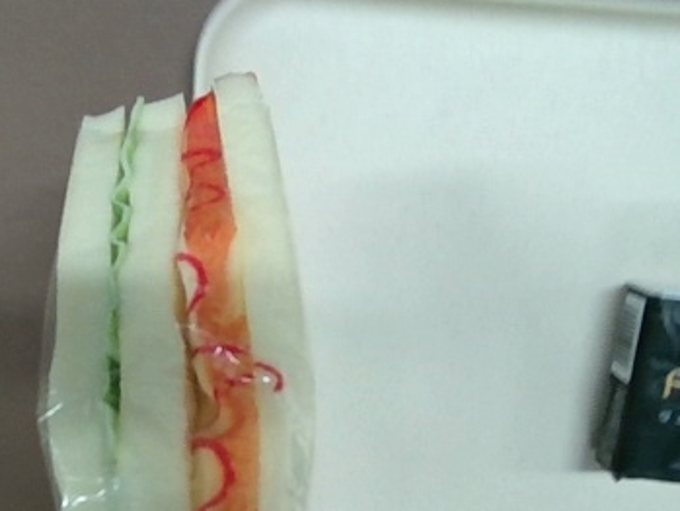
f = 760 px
The distance from the camera to the tray at (530, 80) is 0.30m.
Looking through the camera, the sandwich at (182, 393) is about 0.12m away.
The spot at (76, 78) is at a depth of 0.29m.
From the camera's viewpoint, the closer of the spot at (482, 291) and the spot at (152, 394) is the spot at (152, 394).
